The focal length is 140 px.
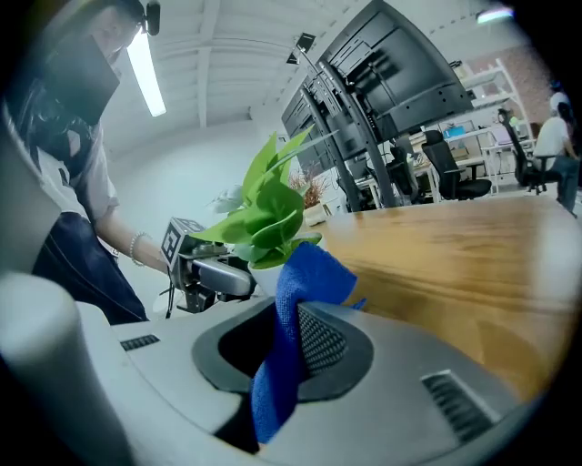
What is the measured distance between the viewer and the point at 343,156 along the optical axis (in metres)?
0.710

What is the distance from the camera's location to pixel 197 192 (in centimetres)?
170.7

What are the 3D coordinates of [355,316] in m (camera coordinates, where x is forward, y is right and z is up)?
(0.071, 0.039, -0.051)

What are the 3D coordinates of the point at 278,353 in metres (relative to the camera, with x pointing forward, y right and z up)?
(0.086, -0.009, -0.095)

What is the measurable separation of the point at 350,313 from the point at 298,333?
4.4 centimetres

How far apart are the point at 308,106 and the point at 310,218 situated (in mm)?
660

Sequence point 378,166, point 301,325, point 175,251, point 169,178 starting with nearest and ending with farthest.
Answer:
point 301,325 < point 175,251 < point 378,166 < point 169,178

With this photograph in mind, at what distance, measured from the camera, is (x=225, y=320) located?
2.55 inches

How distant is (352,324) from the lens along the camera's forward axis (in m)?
0.062

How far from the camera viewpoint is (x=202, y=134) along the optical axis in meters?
1.699

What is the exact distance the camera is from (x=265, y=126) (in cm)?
207.8

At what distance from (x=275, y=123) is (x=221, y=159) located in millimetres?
1221

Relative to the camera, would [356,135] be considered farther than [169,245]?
Yes

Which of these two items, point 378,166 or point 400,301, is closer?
point 400,301

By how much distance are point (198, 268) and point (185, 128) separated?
2.727 metres

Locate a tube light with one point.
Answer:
(145, 75)

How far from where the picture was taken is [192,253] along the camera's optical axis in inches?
7.03

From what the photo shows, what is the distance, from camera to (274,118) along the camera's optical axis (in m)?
2.129
